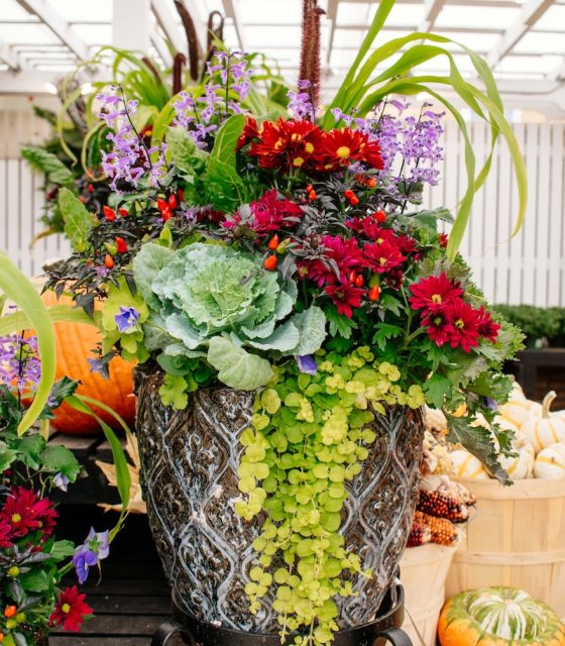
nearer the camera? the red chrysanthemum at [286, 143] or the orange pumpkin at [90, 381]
the red chrysanthemum
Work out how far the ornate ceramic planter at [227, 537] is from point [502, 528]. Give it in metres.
0.85 metres
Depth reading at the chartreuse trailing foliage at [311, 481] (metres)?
1.23 metres
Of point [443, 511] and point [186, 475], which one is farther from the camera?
point [443, 511]
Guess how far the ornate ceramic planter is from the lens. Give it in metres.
1.25 metres
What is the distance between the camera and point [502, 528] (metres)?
1.93 metres
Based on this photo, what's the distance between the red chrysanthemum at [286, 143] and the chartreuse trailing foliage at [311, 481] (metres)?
0.41 metres
